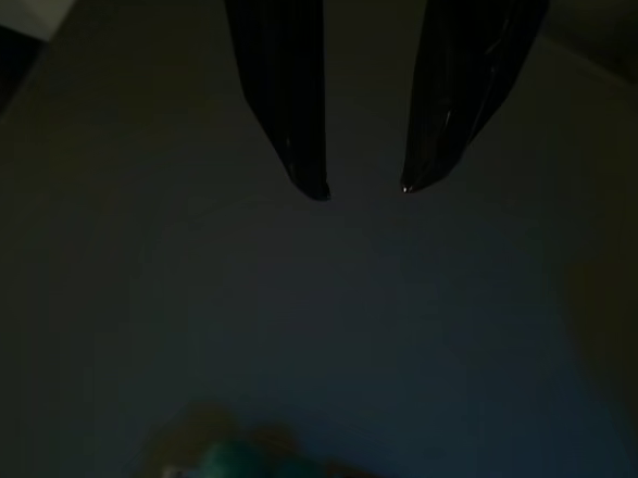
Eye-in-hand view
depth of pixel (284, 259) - 12.3 in
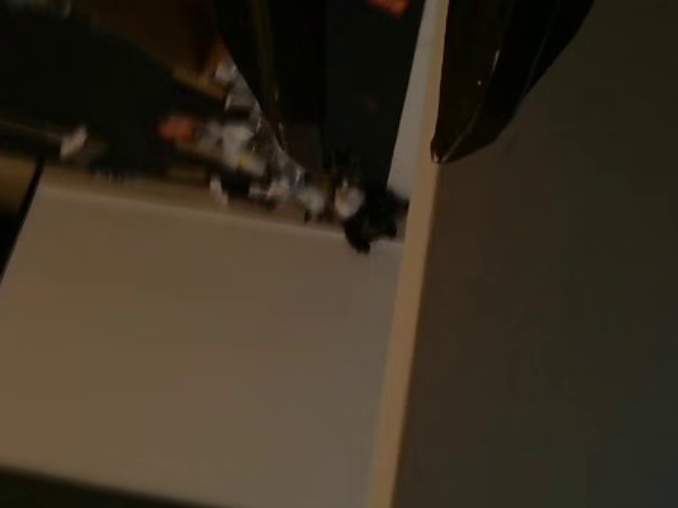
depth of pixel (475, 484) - 7.4 in
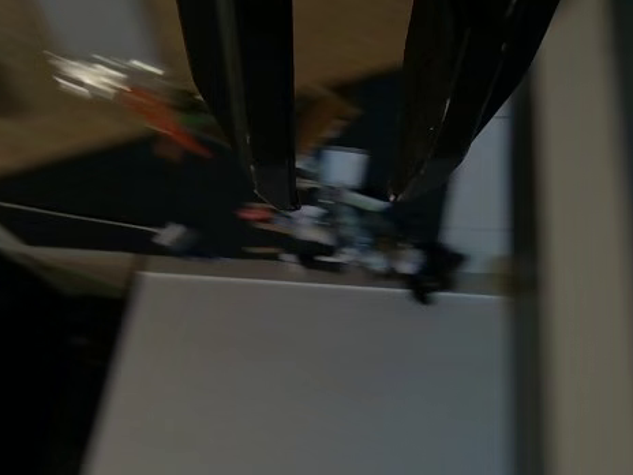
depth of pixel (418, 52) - 3.3 in
